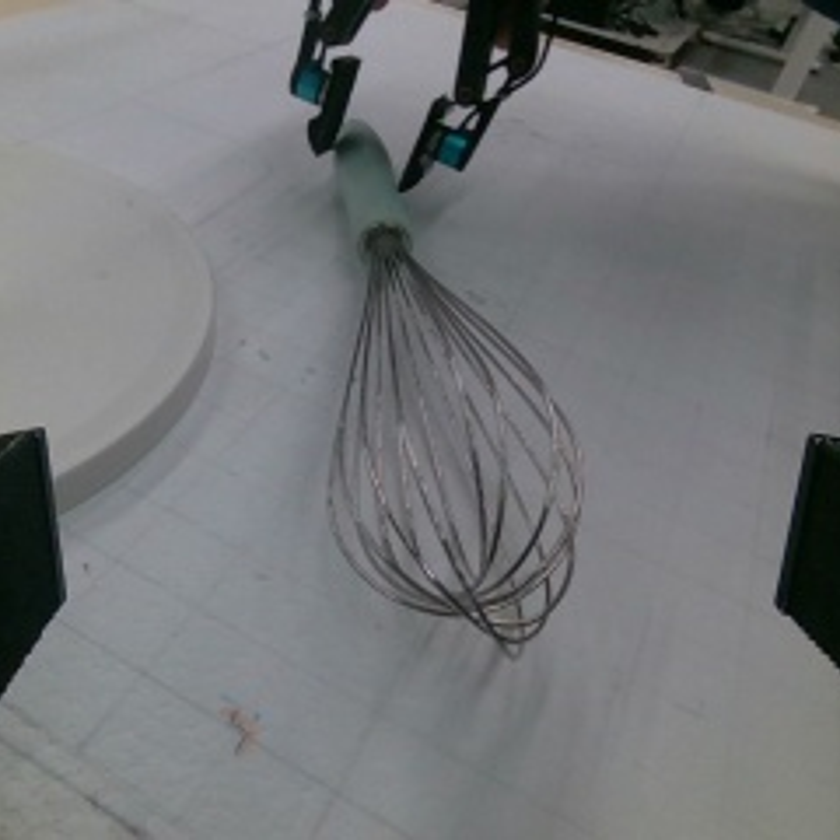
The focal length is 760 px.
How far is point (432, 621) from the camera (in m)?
0.18
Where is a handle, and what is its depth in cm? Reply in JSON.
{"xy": [365, 169], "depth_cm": 32.3}
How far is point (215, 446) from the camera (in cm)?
21.5
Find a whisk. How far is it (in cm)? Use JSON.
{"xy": [453, 481], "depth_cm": 21.9}
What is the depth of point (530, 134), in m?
0.44
